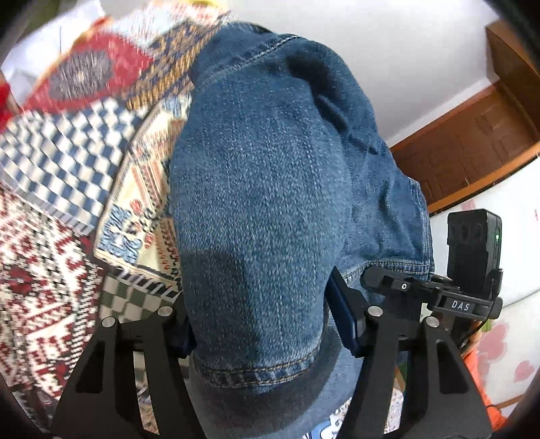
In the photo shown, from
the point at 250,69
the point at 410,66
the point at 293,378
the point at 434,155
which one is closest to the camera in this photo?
the point at 293,378

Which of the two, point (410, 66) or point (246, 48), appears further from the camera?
point (410, 66)

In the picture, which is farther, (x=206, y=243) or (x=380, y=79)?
(x=380, y=79)

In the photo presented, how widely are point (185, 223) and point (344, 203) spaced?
0.216 ft

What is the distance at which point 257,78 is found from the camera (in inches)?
3.42

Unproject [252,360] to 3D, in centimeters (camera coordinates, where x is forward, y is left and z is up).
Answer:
(6.3, 0.7, -5.3)

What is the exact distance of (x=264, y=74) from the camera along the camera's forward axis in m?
0.088

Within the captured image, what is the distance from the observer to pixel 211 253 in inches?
2.76

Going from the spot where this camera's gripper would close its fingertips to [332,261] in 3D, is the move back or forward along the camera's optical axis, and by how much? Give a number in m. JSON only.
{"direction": "back", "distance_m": 0.049}

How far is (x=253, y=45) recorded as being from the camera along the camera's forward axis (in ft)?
0.296

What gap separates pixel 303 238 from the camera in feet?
0.240

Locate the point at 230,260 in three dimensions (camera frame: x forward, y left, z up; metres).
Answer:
(0.069, 0.014, -0.015)

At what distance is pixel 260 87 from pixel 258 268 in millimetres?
81

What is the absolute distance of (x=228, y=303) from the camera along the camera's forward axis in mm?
67

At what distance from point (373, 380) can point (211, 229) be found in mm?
72

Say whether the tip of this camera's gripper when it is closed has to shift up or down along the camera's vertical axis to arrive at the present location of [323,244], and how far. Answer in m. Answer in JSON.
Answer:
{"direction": "up", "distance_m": 0.024}

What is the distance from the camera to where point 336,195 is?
0.082 meters

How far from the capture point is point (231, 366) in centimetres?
6.4

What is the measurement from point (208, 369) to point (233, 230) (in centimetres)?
6.0

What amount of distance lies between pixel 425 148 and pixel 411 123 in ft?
1.064

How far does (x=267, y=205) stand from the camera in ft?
0.238

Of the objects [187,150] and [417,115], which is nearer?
[187,150]

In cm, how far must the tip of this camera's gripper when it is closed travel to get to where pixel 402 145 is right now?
226.5

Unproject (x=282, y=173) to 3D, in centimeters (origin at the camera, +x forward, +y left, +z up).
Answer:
(7.5, -0.5, 1.6)

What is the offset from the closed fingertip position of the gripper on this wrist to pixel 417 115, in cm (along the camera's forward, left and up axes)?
(138.2, -147.1, 104.9)

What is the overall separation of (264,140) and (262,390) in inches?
3.96

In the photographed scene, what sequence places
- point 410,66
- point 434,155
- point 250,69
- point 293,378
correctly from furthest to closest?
point 434,155 → point 410,66 → point 250,69 → point 293,378
